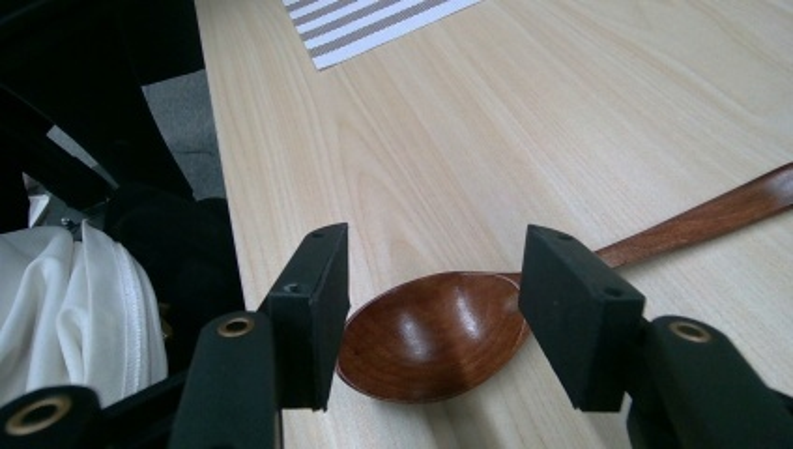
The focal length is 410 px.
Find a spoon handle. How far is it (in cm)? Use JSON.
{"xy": [762, 199], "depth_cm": 14.4}
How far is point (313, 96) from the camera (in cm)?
23.8
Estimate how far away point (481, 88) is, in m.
0.212
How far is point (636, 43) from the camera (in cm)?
20.6
